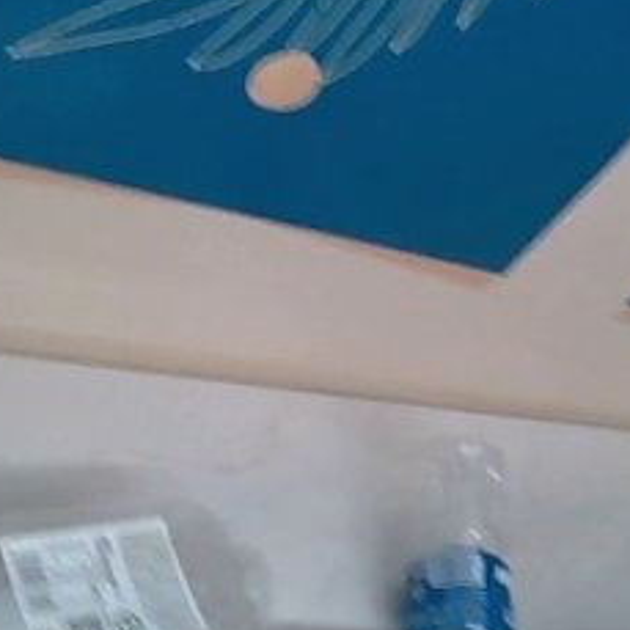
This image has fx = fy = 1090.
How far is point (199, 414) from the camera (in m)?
0.650
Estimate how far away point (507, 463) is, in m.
0.785
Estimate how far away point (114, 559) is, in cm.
48.7
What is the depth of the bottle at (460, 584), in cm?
60.2
